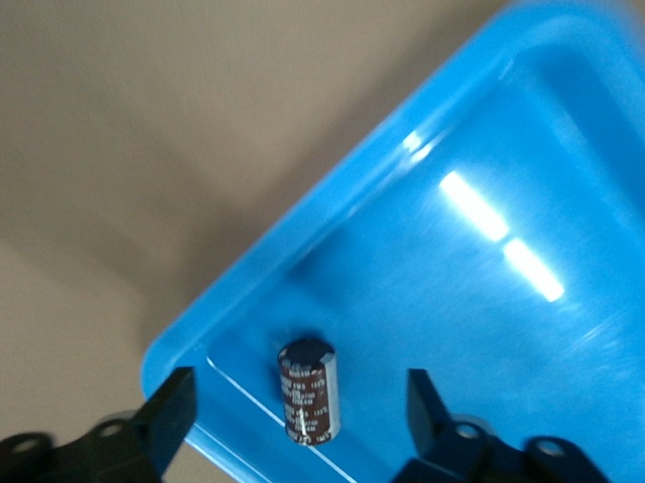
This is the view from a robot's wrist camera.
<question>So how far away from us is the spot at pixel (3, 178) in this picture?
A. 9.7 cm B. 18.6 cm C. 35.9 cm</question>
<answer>B</answer>
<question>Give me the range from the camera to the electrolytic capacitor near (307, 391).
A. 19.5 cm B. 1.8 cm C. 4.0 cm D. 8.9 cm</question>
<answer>A</answer>
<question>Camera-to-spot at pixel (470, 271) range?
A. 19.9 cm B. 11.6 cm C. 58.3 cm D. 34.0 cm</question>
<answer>A</answer>
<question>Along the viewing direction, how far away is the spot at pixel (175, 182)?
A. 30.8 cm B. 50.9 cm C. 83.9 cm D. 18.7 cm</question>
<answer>D</answer>
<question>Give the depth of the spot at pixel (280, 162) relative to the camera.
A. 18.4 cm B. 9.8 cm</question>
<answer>A</answer>
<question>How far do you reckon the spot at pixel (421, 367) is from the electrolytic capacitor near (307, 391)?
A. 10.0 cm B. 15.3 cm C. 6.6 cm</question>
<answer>C</answer>
